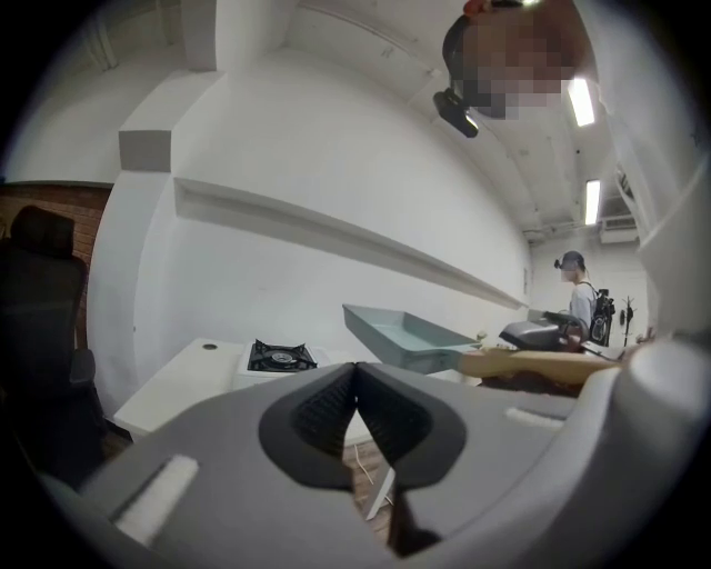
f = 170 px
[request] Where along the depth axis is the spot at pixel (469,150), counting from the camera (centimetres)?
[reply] About 163.7 centimetres
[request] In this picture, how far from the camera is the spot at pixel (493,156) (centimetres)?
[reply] About 157.0 centimetres
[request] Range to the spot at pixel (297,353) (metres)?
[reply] About 0.540 metres
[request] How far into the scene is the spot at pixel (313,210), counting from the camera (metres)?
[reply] About 0.790 metres
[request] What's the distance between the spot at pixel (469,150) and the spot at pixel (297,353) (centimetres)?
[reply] About 285.8 centimetres
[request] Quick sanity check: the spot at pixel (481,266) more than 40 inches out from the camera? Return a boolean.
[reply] True
